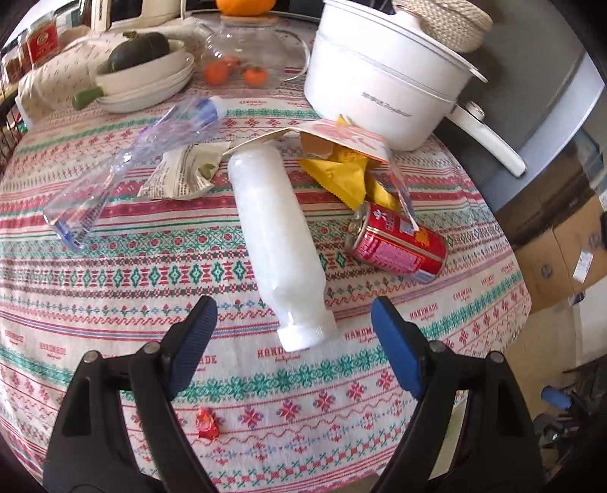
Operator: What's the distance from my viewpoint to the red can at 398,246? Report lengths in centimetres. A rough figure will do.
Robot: 17 centimetres.
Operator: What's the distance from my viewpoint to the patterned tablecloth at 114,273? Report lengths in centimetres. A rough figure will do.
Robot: 15 centimetres.
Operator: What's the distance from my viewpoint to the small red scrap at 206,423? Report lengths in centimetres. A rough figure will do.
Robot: 12 centimetres.
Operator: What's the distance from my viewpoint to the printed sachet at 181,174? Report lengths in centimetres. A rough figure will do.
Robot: 18 centimetres.
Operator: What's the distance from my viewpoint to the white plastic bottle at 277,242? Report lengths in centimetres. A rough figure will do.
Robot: 16 centimetres.
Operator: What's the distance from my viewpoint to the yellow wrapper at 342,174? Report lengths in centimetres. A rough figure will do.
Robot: 21 centimetres.
